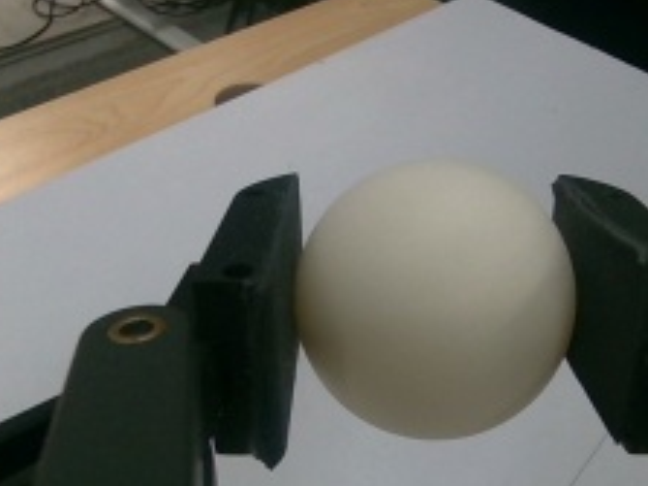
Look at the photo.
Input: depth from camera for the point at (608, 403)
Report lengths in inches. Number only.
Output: 3.4
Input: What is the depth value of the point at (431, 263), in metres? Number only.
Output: 0.091
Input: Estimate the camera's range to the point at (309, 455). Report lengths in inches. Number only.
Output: 9.7
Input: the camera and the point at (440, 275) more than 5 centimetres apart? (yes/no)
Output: Yes
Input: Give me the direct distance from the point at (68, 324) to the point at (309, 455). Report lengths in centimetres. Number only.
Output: 12.5
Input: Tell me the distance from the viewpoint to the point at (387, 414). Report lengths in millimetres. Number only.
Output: 95
